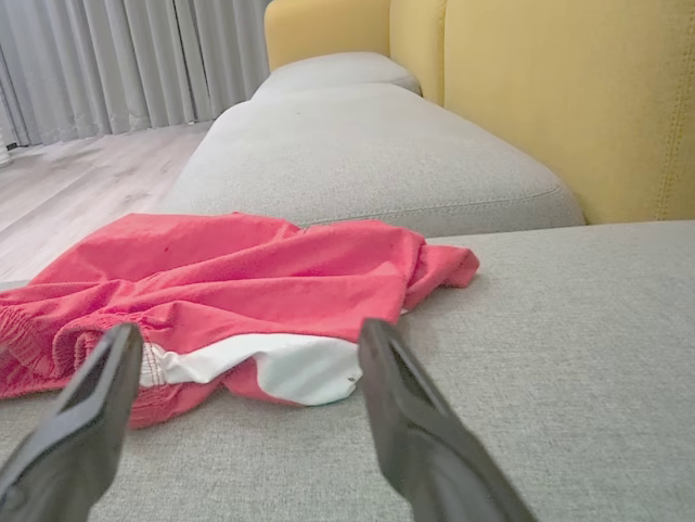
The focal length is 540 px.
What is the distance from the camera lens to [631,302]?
354 millimetres

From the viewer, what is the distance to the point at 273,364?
0.249 meters

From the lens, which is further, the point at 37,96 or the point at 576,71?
the point at 37,96

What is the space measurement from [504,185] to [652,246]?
11.68 inches

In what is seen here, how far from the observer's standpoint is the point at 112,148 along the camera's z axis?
3103mm

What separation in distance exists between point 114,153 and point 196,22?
109.2cm

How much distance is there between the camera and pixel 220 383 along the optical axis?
0.913ft

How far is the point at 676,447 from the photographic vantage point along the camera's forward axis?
242mm

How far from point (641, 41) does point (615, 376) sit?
473 millimetres

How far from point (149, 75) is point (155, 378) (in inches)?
147.26

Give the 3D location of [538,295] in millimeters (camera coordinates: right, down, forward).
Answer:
(117, 23, 362)

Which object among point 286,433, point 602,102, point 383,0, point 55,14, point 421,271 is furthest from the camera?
point 55,14

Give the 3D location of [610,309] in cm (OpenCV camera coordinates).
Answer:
(15.1, 2.9, 34.4)

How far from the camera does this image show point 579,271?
396 mm

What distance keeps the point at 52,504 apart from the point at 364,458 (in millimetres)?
187

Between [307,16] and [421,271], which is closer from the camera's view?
[421,271]

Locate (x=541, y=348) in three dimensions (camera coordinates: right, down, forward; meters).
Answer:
(0.101, 0.048, 0.307)

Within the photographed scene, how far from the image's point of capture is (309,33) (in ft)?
9.106

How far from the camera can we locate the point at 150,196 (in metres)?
2.063

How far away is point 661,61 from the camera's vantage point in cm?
60.2

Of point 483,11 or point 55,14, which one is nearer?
point 483,11

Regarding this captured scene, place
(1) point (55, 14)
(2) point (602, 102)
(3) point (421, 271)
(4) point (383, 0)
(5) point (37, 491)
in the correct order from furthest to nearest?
1. (1) point (55, 14)
2. (4) point (383, 0)
3. (2) point (602, 102)
4. (3) point (421, 271)
5. (5) point (37, 491)

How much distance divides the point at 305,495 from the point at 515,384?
0.121m
